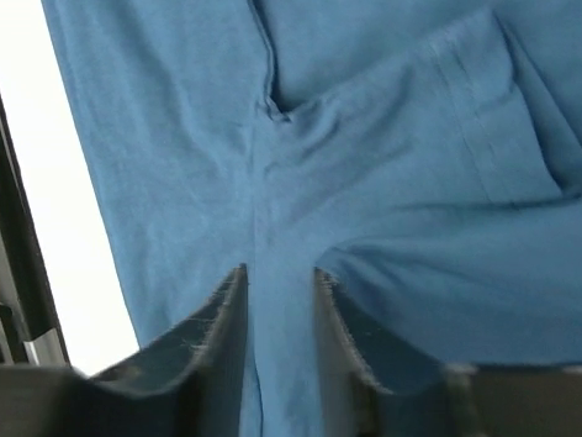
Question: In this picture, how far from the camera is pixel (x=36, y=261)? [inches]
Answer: 12.6

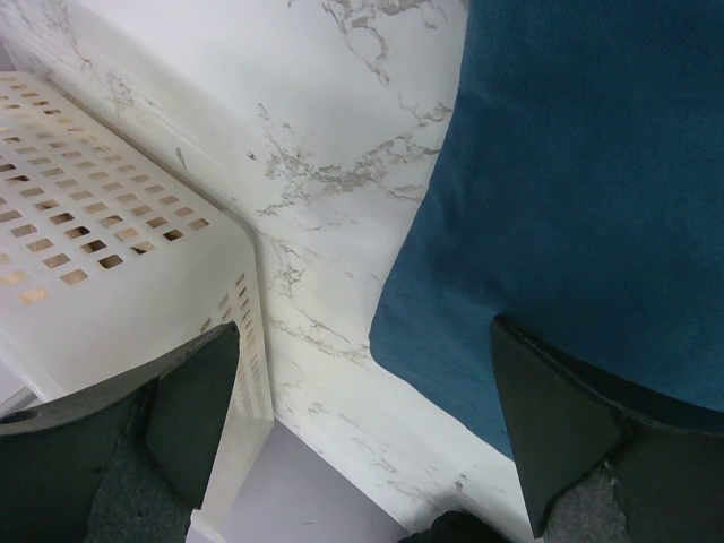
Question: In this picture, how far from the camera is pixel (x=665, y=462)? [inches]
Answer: 2.4

